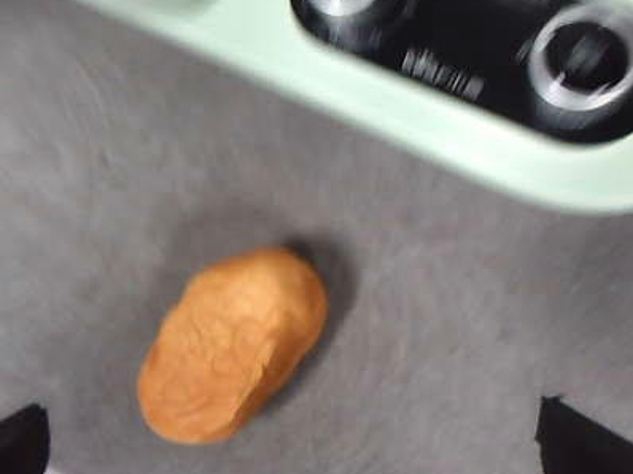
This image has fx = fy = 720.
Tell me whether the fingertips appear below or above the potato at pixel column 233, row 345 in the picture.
below
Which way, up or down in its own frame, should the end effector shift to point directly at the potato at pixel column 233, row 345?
down
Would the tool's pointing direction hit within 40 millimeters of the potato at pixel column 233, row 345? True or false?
false
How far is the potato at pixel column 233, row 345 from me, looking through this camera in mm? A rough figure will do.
276 millimeters
